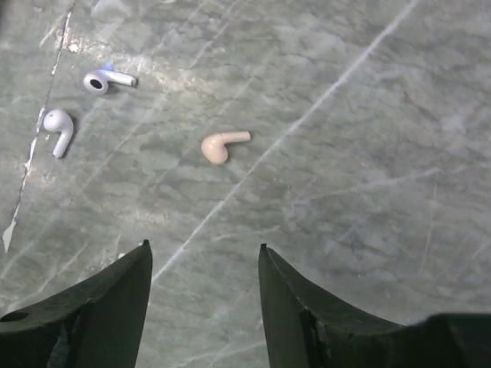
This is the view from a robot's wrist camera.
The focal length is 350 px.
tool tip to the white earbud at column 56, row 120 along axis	10.5 centimetres
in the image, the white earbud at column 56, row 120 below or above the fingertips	above
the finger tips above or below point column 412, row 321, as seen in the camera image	above
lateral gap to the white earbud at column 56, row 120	left by 9.8 centimetres
